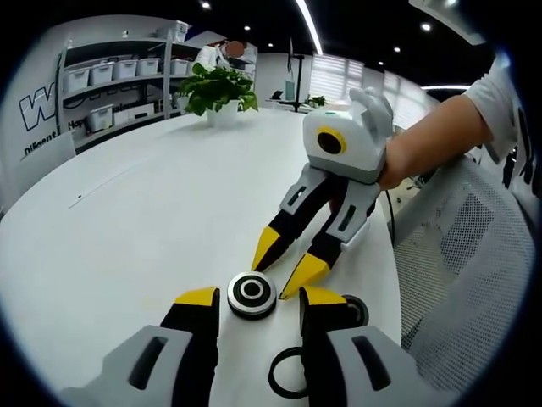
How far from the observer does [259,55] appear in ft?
12.964

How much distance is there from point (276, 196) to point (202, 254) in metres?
0.157

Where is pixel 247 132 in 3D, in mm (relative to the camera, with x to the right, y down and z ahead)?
(-80, -291, 662)

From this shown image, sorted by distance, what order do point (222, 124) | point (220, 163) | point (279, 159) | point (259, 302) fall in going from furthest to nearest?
point (222, 124), point (279, 159), point (220, 163), point (259, 302)

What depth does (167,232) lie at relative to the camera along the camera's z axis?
0.664ft

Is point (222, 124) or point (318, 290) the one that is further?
point (222, 124)

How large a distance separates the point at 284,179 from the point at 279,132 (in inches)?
17.04

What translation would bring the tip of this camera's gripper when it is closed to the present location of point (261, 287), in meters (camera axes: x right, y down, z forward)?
(-0.009, 0.008, 0.024)

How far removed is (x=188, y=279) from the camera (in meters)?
0.156

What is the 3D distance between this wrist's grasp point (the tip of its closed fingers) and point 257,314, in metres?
0.034

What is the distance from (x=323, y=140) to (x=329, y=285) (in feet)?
0.466

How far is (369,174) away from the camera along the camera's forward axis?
0.450ft

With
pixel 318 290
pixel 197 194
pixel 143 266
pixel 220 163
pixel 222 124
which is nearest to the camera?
pixel 318 290

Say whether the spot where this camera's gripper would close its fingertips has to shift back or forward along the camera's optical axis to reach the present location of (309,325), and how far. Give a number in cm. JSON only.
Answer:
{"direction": "back", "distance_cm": 4.6}

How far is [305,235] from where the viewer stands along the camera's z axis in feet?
0.745

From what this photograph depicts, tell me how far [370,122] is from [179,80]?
3053 mm

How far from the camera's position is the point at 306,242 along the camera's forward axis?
21.7 cm

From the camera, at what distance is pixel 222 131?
650mm

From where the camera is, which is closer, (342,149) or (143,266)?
(342,149)

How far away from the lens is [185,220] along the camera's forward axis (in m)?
0.227

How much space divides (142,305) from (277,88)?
17.732 feet

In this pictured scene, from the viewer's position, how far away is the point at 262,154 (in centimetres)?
45.9

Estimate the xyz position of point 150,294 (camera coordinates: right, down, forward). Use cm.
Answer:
(-11.5, 8.5, 13.2)

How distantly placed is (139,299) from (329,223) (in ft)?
0.646

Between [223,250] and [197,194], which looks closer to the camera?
[223,250]

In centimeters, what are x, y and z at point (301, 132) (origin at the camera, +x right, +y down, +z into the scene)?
(15.6, -34.1, 76.9)

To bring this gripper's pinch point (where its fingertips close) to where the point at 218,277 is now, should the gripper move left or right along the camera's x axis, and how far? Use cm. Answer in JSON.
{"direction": "left", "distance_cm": 5.3}
